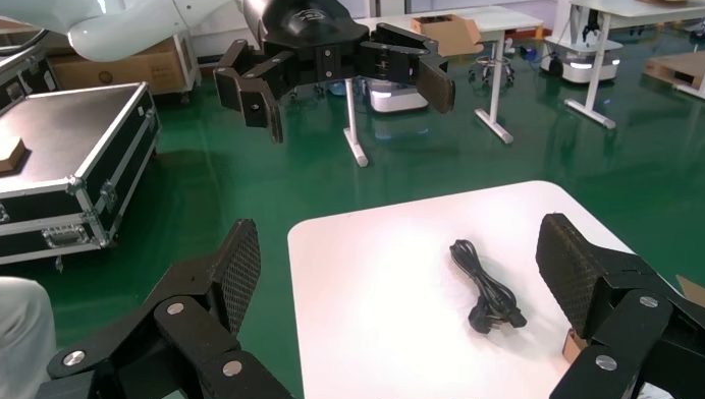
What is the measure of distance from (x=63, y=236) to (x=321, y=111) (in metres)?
2.081

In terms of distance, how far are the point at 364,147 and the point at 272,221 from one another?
930 mm

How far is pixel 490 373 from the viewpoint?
0.561 m

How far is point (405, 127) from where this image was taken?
3160 mm

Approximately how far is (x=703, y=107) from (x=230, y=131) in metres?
3.427

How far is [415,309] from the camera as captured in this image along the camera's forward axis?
2.178 ft

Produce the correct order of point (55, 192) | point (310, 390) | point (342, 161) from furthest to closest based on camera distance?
point (342, 161), point (55, 192), point (310, 390)

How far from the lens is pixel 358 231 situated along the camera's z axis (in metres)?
0.841

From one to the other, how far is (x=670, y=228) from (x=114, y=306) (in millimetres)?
2462

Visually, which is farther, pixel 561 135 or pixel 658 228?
pixel 561 135

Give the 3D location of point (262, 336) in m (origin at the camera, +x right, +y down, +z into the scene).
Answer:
(-0.328, 0.501, 1.627)

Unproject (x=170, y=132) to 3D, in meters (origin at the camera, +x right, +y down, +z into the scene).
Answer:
(-1.347, -0.495, 3.351)

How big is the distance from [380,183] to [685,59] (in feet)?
9.779

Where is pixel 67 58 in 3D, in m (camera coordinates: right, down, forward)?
(-2.055, -1.020, 3.281)

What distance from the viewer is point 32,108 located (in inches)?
97.97

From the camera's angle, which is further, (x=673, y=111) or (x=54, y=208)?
(x=673, y=111)

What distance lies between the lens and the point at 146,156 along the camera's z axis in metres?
2.572

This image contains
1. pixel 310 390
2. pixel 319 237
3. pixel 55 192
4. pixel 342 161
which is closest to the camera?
pixel 310 390

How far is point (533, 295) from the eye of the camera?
67.0cm

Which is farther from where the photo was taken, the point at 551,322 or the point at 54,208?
the point at 54,208

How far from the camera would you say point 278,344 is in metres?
1.591

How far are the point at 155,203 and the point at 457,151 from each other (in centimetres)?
182.1

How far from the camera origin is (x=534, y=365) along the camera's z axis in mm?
566
